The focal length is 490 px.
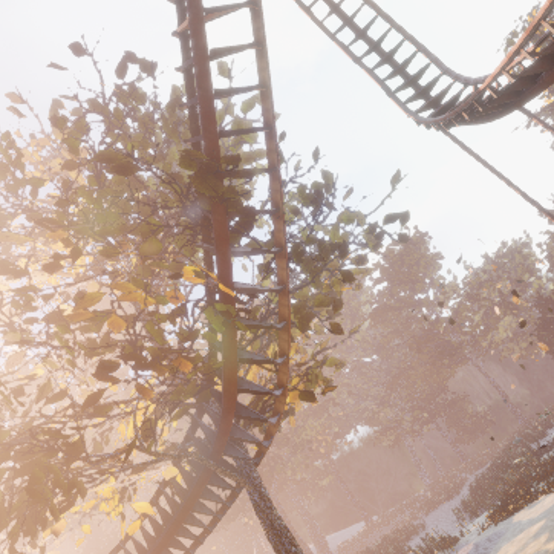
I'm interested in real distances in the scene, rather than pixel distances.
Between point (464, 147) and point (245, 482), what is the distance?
12.1 metres

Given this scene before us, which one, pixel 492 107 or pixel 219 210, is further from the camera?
pixel 492 107

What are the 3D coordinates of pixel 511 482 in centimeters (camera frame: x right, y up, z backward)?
(1550, -1328, -3608)

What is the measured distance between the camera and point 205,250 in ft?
40.6

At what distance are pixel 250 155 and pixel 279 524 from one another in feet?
36.7

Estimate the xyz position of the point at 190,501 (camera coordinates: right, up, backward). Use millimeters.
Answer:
(-2699, -6628, -15906)

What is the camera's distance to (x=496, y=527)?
2853 centimetres

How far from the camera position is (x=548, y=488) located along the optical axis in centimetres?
2754

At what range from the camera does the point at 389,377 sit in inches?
2975

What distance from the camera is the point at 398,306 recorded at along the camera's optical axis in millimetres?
65270

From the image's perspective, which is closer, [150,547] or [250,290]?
[250,290]

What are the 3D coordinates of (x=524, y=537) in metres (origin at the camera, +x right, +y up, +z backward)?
(10.10, -10.48, -22.72)

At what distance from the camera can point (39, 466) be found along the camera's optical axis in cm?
1132

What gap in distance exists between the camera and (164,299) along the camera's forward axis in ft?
36.3

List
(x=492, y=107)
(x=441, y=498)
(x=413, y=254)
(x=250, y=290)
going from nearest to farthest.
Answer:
(x=250, y=290), (x=492, y=107), (x=441, y=498), (x=413, y=254)

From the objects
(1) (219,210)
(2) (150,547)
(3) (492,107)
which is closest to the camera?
(1) (219,210)

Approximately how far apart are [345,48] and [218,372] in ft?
50.3

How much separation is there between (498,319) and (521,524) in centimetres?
3959

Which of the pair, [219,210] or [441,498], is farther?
[441,498]

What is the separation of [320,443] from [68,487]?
72193 millimetres

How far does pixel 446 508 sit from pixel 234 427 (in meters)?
47.5

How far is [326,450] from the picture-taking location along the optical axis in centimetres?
8118

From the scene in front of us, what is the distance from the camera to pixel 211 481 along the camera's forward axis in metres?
15.6
